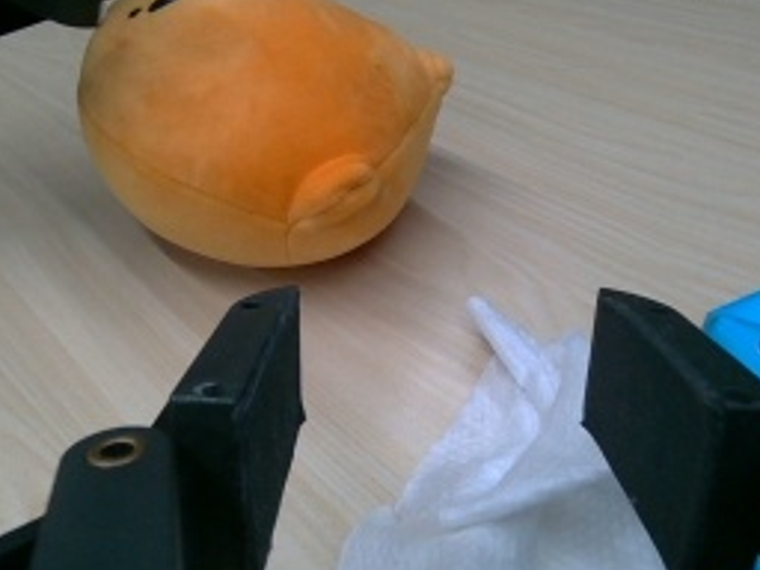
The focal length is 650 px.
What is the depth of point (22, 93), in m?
0.44
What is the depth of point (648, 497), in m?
0.08
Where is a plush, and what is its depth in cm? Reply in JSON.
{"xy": [259, 99], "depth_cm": 21.5}
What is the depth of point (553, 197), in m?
0.30
